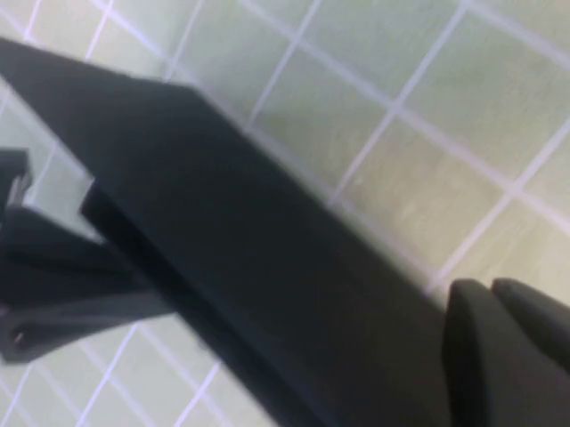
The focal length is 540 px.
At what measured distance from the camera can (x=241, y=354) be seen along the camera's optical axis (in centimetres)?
19.9

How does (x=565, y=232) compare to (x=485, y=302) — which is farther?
(x=565, y=232)

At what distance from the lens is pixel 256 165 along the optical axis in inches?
8.46

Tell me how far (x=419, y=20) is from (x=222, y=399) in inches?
6.99

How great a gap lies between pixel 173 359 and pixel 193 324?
5.9cm

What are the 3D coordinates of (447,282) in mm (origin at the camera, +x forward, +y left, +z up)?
(196, -59, -21)

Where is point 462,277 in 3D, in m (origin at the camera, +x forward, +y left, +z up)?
(0.195, -0.064, -0.019)

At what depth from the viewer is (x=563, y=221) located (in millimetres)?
176

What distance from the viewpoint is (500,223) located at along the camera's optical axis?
186 mm

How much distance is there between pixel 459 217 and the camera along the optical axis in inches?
7.59

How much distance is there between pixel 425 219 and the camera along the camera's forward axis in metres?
0.199

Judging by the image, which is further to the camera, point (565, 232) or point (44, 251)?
point (44, 251)

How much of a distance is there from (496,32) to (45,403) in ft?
0.983

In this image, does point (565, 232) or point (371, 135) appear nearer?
point (565, 232)

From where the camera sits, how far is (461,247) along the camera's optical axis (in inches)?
7.61

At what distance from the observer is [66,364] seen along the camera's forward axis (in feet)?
0.999

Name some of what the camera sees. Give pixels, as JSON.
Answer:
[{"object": "dark lid", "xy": [249, 249]}]
